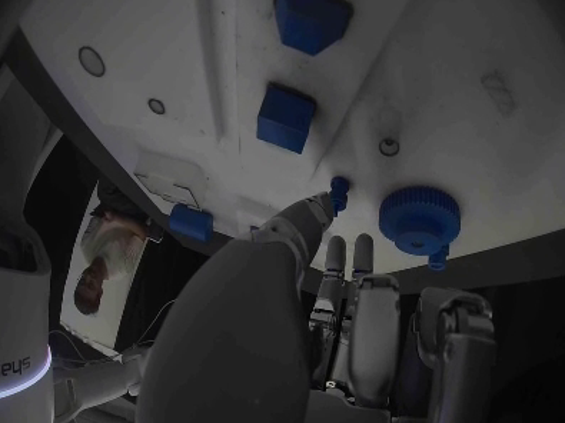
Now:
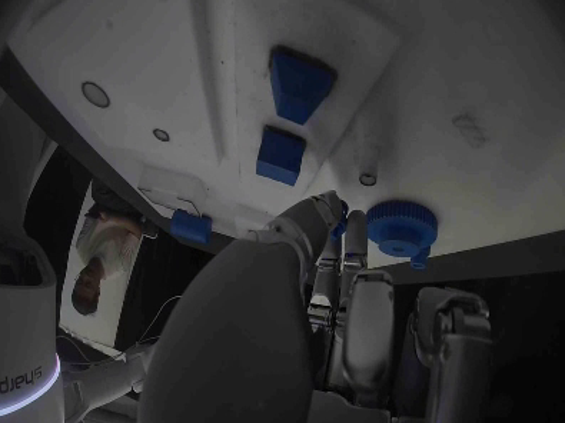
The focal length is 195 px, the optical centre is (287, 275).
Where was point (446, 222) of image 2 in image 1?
[470, 213]
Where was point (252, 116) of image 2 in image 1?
[254, 70]
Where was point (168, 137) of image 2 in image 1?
[163, 109]
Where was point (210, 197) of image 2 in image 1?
[211, 189]
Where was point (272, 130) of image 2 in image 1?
[277, 88]
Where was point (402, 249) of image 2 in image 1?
[422, 244]
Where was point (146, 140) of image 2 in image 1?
[142, 114]
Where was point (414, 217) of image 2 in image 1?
[436, 204]
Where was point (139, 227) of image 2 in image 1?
[144, 230]
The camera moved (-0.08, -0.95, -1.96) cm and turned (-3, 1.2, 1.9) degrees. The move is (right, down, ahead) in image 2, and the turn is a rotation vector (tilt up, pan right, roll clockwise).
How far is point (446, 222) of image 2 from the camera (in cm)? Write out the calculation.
Match in image 1: (470, 213)
Lens distortion: too large to triangulate
Estimated depth ≈ 10.7 cm
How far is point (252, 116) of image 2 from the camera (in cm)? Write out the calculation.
Match in image 1: (254, 70)
Lens distortion: too large to triangulate
Estimated depth ≈ 7.7 cm
